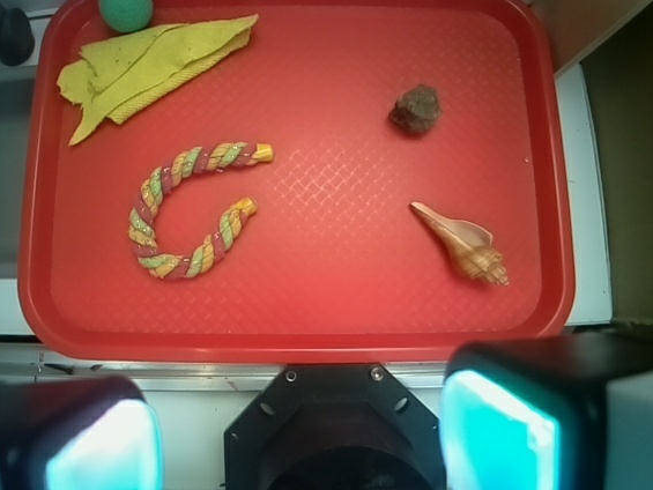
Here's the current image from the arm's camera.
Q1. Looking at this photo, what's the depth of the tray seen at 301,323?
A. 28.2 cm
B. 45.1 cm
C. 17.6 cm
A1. A.

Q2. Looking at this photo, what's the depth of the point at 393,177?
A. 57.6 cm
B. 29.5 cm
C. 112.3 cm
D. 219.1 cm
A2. B.

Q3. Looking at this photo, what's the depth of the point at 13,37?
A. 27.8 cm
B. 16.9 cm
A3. A.

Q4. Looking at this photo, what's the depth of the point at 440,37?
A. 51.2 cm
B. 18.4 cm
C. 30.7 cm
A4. C.

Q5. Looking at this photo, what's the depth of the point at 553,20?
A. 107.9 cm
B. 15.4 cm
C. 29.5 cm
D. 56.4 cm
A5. C.

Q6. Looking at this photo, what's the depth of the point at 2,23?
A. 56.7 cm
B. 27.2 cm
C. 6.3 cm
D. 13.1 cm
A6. B.

